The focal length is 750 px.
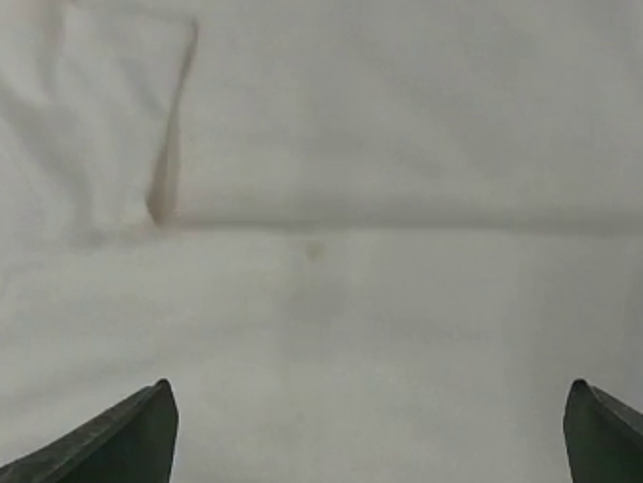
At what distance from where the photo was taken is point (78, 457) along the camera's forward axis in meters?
0.11

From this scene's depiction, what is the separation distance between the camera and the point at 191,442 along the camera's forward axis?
0.31m

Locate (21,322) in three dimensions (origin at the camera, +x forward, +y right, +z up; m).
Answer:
(0.349, -0.137, -0.038)

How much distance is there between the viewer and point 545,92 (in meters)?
0.28

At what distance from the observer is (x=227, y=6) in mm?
327

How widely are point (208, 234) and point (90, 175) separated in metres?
0.07

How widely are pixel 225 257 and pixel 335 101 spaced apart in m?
0.08

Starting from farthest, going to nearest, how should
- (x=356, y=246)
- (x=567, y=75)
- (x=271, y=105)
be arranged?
(x=271, y=105) → (x=356, y=246) → (x=567, y=75)

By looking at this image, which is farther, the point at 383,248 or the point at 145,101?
the point at 145,101

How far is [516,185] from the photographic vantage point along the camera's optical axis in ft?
0.90

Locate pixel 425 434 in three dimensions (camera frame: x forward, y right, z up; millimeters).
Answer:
(277, 40, -74)

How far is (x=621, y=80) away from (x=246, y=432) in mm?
198

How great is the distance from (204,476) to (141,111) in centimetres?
16.0

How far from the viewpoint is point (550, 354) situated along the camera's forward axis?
0.26 metres

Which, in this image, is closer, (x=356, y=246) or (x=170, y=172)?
(x=356, y=246)

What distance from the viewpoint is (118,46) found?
34.4cm

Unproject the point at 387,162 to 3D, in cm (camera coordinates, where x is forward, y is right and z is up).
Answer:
(29.4, 2.6, 3.0)

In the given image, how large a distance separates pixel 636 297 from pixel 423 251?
0.261ft

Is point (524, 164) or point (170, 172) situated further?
point (170, 172)

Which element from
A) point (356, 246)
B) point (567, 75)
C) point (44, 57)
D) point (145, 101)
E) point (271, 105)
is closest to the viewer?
point (567, 75)

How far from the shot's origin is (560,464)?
25.8 centimetres

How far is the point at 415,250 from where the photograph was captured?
28.6 centimetres
